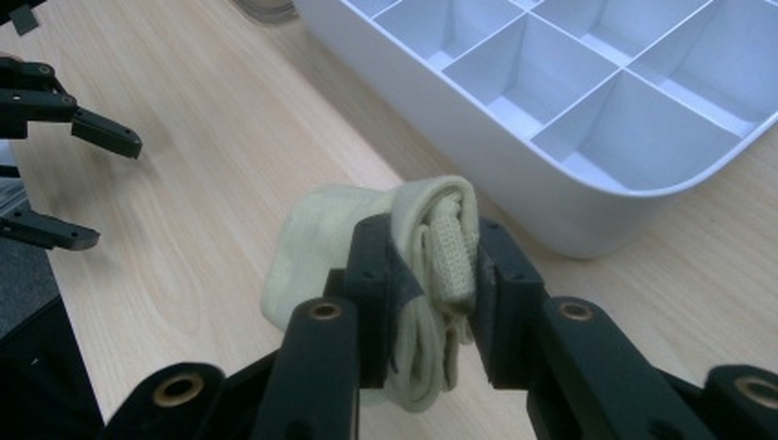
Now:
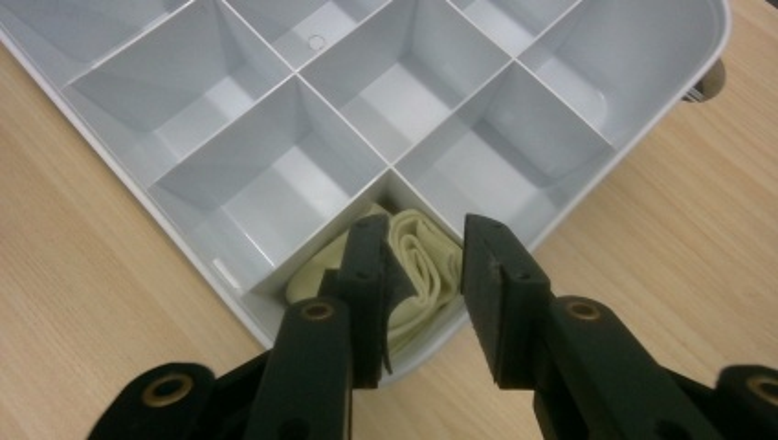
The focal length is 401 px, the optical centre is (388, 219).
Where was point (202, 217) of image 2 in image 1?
[436, 131]
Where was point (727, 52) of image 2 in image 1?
out of view
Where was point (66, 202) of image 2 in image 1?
[312, 138]
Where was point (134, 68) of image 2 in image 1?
[391, 24]
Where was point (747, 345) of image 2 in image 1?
out of view
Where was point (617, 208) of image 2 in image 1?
out of view
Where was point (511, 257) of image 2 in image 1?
on the gripper
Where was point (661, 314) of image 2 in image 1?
out of view
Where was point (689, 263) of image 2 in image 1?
out of view
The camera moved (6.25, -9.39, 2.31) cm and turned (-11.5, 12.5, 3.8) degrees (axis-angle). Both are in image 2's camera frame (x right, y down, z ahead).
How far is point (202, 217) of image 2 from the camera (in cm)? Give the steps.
In image 1: (436, 131)
Lens distortion: small
Without the rotation = (436, 131) rotated by (11.5, -12.5, -3.8) degrees = (339, 41)
Disparity in y = 41 − 217 = -176 px
Pixels from centre = 41 − 219 = -178 px
Depth = (focal length × move down − pixels from centre × move ahead) / disparity = (401 × (-9.39) − (-178) × 2.31) / (-176) = (-3765.39 − (-411.18)) / (-176) = -3354.21 / (-176) = 19.1 cm
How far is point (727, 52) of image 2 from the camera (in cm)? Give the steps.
In image 1: out of view, so can't triangulate
Estimated depth ≈ 25.1 cm
